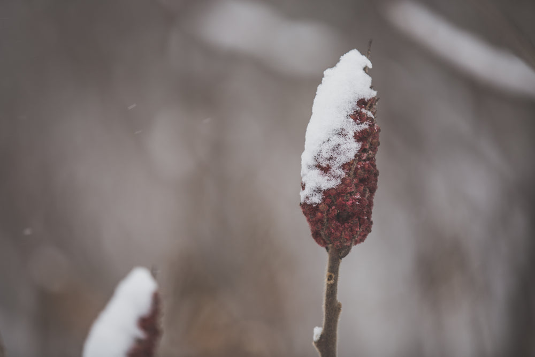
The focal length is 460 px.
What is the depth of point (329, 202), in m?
0.322
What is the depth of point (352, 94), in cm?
32.2
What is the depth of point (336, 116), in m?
0.318
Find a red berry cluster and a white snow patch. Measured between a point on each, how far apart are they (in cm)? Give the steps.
Red berry cluster: pixel (350, 193), depth ≈ 32.0 cm
White snow patch: pixel (334, 124), depth ≈ 31.7 cm
Difference in the image plane ≈ 4.9 cm
Depth difference = 32.0 - 31.7 = 0.3 cm
Total distance = √(difference in the image plane² + depth difference²) = √(4.9² + 0.3²) = 4.9 cm
